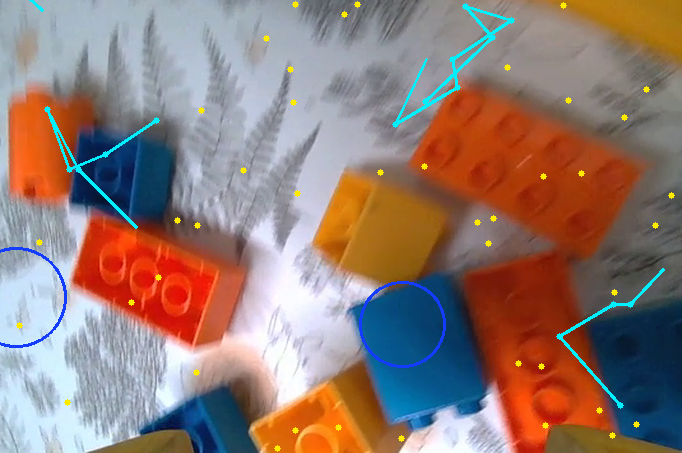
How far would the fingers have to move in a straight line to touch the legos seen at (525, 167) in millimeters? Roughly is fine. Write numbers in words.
ninety-nine millimetres

